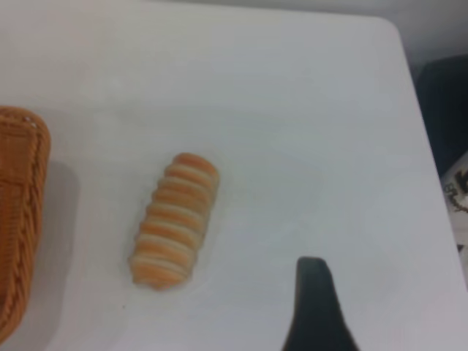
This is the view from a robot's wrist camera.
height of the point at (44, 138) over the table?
approx. 9 cm
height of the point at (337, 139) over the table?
approx. 0 cm
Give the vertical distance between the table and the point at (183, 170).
approx. 4 cm
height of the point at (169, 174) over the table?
approx. 4 cm
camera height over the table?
approx. 44 cm
